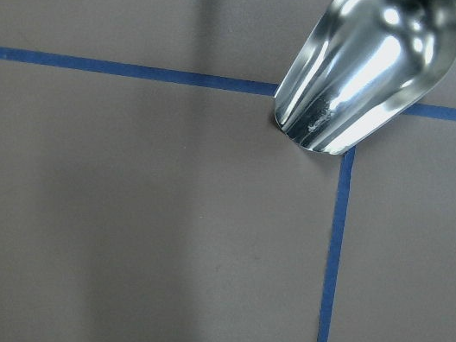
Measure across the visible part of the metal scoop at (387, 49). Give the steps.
Physical size ≈ 9.7 cm
Edge pixels: (331, 2), (433, 87)
Size in pixels = √((433 - 331)² + (87 - 2)²) = 133 px
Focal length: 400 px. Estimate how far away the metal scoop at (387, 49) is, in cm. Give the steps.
Depth = focal length · physical size / size in pixels = 400 · 9.7 / 133 = 29.2 cm
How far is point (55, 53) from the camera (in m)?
0.325
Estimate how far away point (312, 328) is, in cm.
33.0
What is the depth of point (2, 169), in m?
0.328
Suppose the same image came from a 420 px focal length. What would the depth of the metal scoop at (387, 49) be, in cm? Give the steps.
Depth = focal length · physical size / size in pixels = 420 · 9.7 / 133 = 30.6 cm
